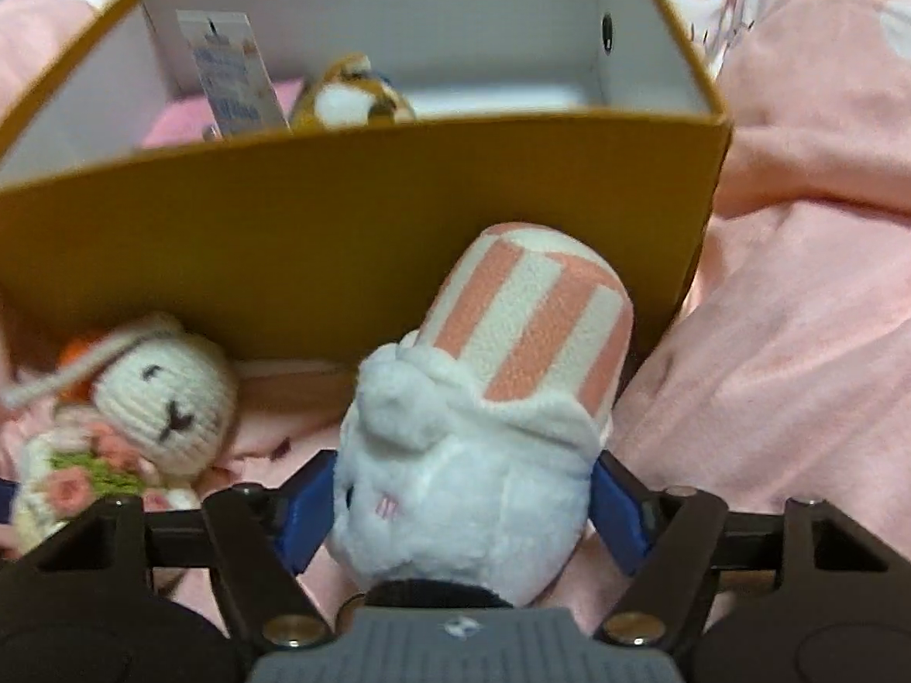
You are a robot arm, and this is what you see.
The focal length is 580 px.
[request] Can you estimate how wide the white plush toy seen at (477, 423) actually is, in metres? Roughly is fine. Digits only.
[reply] 0.05
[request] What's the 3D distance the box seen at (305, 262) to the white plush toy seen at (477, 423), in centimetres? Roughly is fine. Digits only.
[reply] 10
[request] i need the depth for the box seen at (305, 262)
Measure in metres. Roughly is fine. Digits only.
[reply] 0.19
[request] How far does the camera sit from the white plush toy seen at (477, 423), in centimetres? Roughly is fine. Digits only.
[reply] 12
